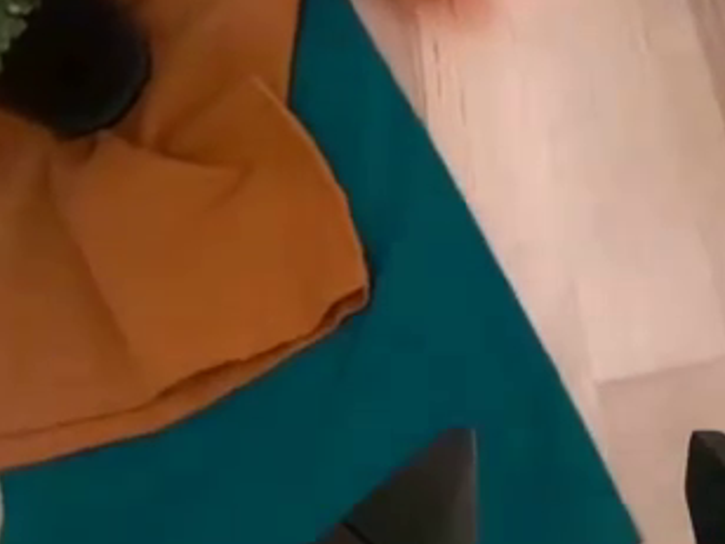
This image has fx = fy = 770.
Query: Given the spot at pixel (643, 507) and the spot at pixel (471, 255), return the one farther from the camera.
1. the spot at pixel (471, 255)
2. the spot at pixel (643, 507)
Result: 1. the spot at pixel (471, 255)
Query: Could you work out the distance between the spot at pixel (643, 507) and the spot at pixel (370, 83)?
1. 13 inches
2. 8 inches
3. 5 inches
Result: 2. 8 inches
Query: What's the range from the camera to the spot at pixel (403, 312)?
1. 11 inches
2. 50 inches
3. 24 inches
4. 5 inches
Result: 1. 11 inches
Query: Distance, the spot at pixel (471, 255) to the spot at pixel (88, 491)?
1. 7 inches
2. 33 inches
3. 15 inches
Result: 1. 7 inches
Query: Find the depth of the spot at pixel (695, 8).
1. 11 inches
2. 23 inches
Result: 1. 11 inches
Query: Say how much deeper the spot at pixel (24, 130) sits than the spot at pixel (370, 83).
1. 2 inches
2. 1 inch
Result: 1. 2 inches
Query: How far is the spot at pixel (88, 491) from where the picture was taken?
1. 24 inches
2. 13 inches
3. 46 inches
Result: 2. 13 inches
